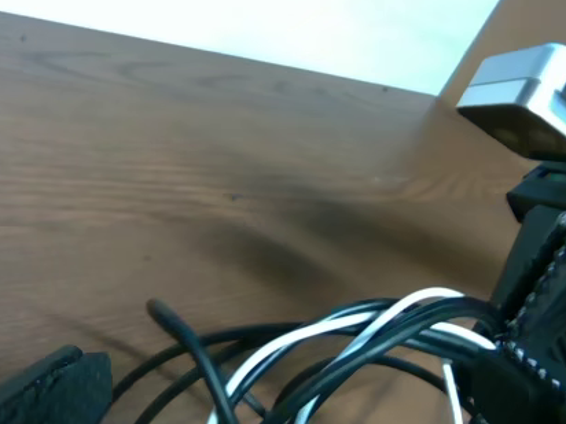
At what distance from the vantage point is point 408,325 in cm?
13.9

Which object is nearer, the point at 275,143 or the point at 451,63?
the point at 275,143

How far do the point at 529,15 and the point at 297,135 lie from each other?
687 mm

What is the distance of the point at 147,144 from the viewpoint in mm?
423

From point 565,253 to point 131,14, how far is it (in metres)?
0.577

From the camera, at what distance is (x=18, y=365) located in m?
0.228

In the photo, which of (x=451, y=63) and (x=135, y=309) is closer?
(x=135, y=309)

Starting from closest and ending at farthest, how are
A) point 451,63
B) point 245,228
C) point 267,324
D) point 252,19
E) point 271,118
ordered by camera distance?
point 267,324 → point 245,228 → point 271,118 → point 252,19 → point 451,63

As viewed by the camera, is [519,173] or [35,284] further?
[519,173]

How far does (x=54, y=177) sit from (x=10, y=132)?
0.059 m

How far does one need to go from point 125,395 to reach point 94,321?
5.0 centimetres

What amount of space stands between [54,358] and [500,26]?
111.8 centimetres

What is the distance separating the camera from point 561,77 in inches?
5.22

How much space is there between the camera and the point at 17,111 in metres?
0.379

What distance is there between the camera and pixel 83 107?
425mm

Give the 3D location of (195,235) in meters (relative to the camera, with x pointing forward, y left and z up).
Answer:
(0.356, 0.069, -0.019)

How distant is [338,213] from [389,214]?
3.06 inches

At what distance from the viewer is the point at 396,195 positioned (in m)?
0.560

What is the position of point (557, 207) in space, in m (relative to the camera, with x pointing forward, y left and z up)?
(0.170, -0.106, 0.002)

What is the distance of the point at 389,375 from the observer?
328 mm

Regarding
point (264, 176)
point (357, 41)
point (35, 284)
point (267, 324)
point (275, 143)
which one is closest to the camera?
point (35, 284)

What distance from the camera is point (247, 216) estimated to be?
1.322 feet

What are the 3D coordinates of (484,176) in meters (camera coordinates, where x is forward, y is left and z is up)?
(0.758, -0.346, 0.061)
